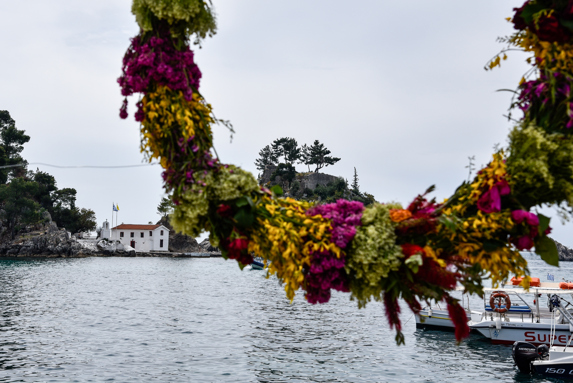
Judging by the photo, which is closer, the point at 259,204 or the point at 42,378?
the point at 259,204

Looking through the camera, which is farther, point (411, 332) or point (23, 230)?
point (23, 230)

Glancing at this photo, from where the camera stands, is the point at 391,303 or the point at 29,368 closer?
the point at 391,303

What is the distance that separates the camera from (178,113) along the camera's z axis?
246 cm

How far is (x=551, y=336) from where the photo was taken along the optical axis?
55.7 ft

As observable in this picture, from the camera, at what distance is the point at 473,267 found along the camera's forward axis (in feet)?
8.00

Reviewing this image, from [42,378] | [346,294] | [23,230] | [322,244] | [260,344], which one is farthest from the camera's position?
[23,230]

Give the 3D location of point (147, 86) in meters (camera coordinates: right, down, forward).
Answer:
(-0.76, -0.57, 2.52)

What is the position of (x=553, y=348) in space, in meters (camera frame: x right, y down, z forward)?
(9.09, 5.34, 15.59)

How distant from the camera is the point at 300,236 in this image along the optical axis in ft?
8.09

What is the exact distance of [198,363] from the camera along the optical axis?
625 inches

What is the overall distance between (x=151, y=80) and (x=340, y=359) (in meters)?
16.3

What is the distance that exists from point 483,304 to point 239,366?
26115mm

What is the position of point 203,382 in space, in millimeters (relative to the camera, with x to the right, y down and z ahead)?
(-2491, 5714, 13719)

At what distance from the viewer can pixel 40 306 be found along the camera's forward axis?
28.1 m

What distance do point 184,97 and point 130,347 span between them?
17629 mm

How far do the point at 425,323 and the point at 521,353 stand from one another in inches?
294

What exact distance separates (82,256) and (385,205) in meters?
85.8

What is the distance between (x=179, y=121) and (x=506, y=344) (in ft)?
70.7

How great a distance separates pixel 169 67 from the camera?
97.5 inches

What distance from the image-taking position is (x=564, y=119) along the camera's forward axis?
2.37m

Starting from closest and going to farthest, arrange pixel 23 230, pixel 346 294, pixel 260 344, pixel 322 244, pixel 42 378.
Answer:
pixel 322 244
pixel 42 378
pixel 260 344
pixel 346 294
pixel 23 230

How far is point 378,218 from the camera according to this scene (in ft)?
8.16
